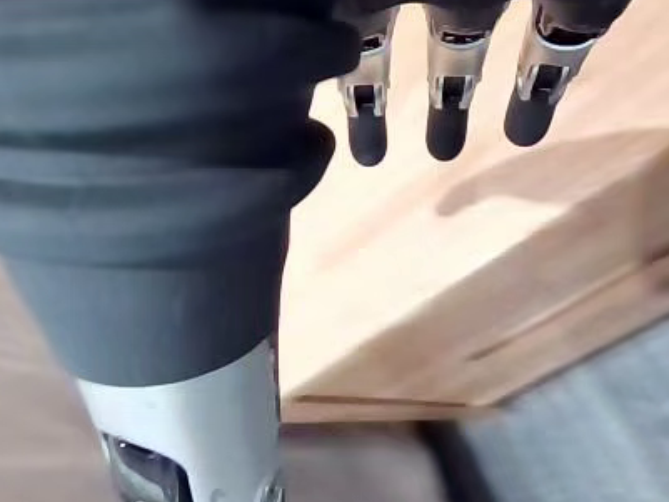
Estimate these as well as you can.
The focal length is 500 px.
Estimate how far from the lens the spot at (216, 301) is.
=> Somewhere near 64 mm.
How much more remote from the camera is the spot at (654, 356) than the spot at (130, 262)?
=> Looks like 519 mm.
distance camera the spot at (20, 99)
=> Roughly 51 mm from the viewpoint.
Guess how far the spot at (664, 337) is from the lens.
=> 574 mm.
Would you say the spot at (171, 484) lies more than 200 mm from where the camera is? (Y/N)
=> N.
